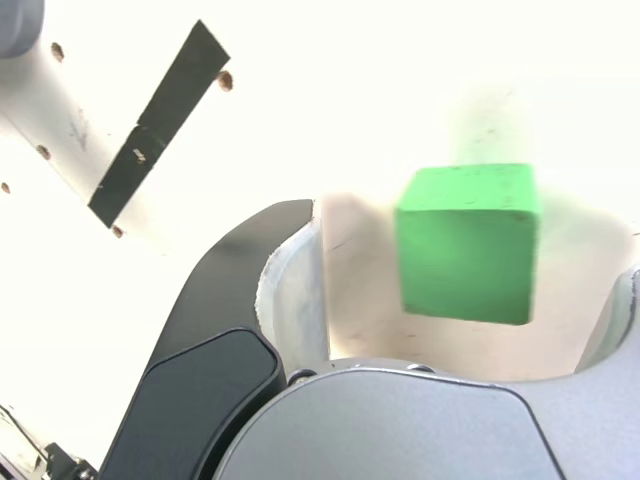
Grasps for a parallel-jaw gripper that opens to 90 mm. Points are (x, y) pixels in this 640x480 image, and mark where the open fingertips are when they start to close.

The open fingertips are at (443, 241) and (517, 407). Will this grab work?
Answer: No

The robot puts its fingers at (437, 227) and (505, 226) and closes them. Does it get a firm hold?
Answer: No

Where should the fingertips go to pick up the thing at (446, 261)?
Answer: [[386, 225], [570, 228]]

